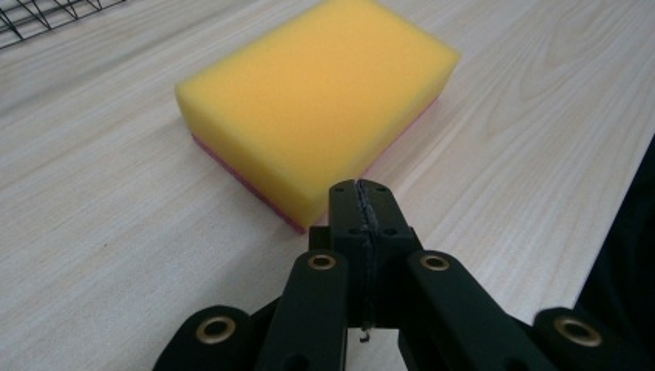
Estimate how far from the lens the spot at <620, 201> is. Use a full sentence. The camera sees the spot at <620, 201> at a depth of 166 mm.
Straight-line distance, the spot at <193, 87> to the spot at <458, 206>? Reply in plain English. Straight-line distance, the spot at <193, 87> to the spot at <458, 206>: 121 mm.
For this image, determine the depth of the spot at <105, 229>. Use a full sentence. The spot at <105, 229> sits 125 mm from the camera.
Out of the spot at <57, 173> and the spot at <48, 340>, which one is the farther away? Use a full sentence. Measured from the camera, the farther of the spot at <57, 173> and the spot at <48, 340> is the spot at <57, 173>.
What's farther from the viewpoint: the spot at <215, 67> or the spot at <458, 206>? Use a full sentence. Given the spot at <215, 67> and the spot at <458, 206>, the farther one from the lens is the spot at <458, 206>.
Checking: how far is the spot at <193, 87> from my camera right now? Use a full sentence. The spot at <193, 87> is at a depth of 123 mm.
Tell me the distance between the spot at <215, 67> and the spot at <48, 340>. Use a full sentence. distance from the spot at <215, 67> to the spot at <48, 340> is roughly 108 mm
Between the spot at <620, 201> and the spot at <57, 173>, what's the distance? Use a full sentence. Measured point to point, the spot at <620, 201> and the spot at <57, 173> are 257 mm apart.
